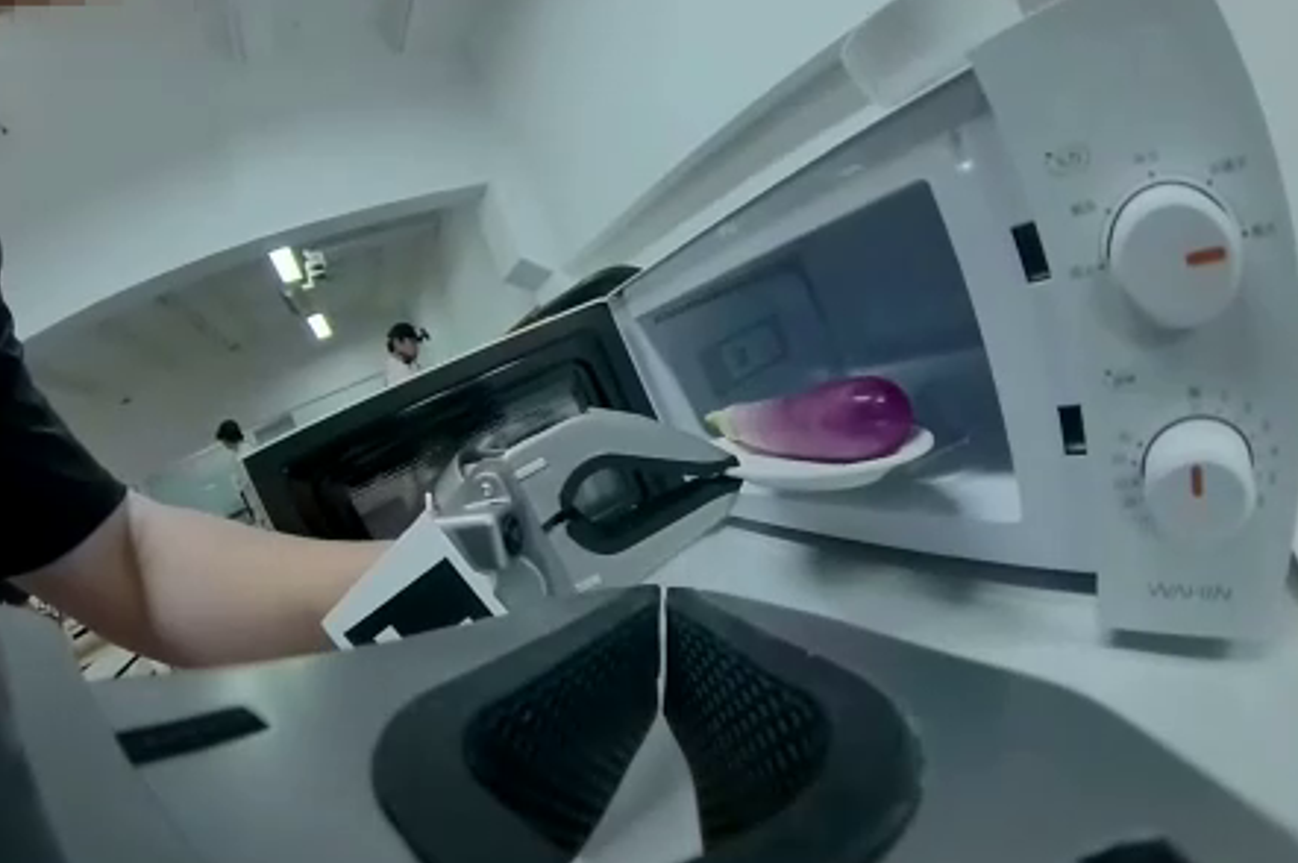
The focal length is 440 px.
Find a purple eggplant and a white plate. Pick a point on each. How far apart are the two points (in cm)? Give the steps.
Purple eggplant: pixel (844, 421), depth: about 20.7 cm
White plate: pixel (773, 474), depth: about 22.1 cm
Offset in the image plane: about 4.2 cm
Depth offset = 22.1 - 20.7 = 1.4 cm
Straight-line distance = sqrt(offset in the image plane^2 + depth offset^2) = sqrt(4.2^2 + 1.4^2) = 4.4 cm
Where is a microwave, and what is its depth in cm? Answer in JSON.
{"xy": [1061, 248], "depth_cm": 11.6}
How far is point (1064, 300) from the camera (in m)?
0.122
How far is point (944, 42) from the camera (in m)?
0.152
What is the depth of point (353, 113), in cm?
193.1
